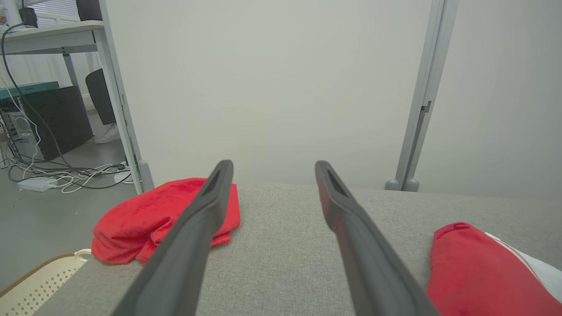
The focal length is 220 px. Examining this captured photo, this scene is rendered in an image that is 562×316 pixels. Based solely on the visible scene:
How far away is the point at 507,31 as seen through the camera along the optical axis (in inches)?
20.56

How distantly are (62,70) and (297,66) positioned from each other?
297.5 centimetres

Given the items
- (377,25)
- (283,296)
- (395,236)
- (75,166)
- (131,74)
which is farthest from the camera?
(75,166)

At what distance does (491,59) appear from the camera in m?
0.553

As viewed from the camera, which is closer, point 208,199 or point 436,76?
point 208,199

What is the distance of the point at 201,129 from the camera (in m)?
0.770

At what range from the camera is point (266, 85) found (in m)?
0.673

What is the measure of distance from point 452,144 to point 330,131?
1.226 feet

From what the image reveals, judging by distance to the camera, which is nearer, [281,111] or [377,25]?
[377,25]

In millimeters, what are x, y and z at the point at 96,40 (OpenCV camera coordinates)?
(-750, -458, 831)

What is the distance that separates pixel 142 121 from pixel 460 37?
3.430 ft

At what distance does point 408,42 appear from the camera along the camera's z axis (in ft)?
1.857

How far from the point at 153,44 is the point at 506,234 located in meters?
0.964

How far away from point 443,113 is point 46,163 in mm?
2225

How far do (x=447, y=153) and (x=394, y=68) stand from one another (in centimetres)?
32.5

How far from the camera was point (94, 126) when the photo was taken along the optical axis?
80.77 inches

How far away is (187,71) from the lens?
69.7cm

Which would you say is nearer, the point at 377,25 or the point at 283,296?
the point at 283,296

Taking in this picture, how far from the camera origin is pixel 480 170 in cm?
67.3

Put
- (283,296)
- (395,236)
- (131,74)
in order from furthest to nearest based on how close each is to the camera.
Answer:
1. (131,74)
2. (395,236)
3. (283,296)

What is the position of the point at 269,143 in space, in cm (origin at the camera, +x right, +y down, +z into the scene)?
(-4.0, -3.4, 74.6)

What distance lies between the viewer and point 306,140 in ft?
2.356

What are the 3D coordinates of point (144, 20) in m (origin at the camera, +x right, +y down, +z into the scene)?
(-0.431, -0.418, 0.655)
